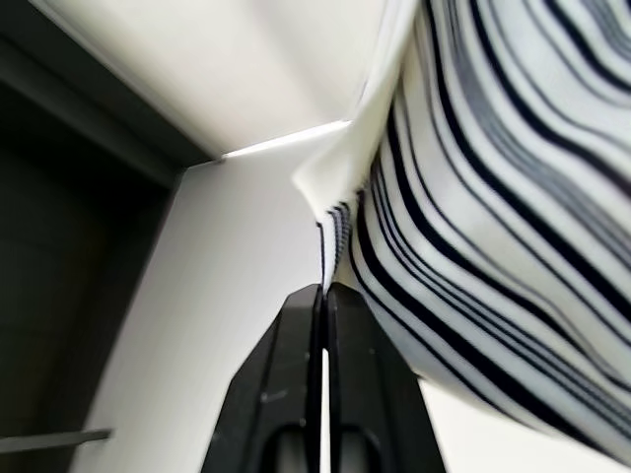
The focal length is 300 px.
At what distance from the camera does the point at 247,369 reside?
0.062m

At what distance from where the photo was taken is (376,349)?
6.7cm

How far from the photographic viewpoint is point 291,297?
0.270 feet

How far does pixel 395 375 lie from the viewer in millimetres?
62

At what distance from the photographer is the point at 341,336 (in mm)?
68

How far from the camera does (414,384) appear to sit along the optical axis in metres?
0.062

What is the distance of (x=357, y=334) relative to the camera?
0.069m

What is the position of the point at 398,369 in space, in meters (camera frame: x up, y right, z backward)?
(-0.024, 0.017, -0.064)

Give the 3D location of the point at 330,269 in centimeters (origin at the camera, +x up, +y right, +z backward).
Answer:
(-0.4, 0.3, -9.4)

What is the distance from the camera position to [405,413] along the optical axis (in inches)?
2.19

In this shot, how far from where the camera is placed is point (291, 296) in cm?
8.2

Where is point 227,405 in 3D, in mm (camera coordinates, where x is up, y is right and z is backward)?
(-28, -17, -55)

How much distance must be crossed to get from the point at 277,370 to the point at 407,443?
0.090 feet
